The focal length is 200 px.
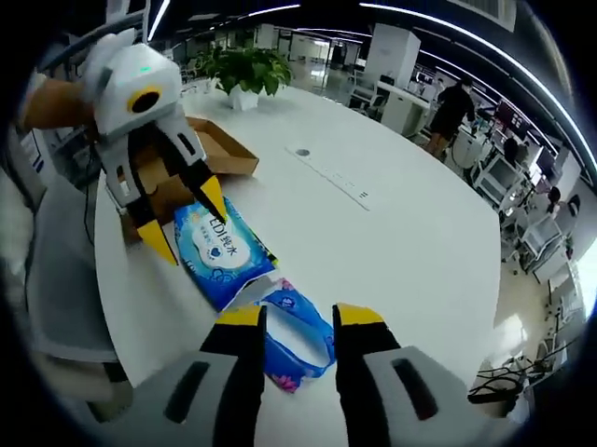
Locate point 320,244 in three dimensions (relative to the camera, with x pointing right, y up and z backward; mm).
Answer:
(37, -43, -345)

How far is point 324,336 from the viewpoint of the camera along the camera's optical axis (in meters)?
0.191

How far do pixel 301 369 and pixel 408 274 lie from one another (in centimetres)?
26.2

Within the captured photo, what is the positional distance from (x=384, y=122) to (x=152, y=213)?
327.1 cm

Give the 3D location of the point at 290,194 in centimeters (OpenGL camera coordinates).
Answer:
(-1.9, 5.6, -41.9)

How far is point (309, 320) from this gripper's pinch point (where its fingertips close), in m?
0.095

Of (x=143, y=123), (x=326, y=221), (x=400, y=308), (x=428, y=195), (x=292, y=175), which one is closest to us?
(x=143, y=123)

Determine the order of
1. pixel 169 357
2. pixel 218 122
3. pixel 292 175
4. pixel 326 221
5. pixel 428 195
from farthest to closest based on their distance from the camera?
pixel 218 122
pixel 428 195
pixel 292 175
pixel 326 221
pixel 169 357

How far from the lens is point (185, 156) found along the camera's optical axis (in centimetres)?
15.3

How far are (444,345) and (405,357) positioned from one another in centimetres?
33.7

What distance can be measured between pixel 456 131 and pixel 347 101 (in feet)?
7.984

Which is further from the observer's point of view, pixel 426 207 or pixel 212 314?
pixel 426 207

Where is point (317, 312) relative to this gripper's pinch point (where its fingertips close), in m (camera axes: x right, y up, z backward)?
(0.011, -0.057, -0.093)

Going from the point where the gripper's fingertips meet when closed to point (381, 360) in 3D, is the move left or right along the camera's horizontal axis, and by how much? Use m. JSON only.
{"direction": "right", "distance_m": 0.017}

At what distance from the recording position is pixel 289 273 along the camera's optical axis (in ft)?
0.989

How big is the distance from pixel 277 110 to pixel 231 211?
64.7 centimetres

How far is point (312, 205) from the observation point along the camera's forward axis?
40.5 cm

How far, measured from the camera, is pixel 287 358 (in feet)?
0.571

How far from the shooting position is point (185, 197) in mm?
327

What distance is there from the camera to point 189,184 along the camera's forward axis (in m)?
0.166

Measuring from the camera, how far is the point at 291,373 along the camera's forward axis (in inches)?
6.87

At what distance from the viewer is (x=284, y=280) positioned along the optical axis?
0.254 metres

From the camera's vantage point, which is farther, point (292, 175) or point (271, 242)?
point (292, 175)

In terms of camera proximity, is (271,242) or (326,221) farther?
(326,221)

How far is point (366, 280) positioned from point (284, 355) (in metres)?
0.189

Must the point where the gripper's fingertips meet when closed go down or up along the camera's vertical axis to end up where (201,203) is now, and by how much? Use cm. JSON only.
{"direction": "up", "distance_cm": 7.3}

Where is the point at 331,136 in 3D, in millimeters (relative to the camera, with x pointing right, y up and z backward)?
(114, 296, -641)
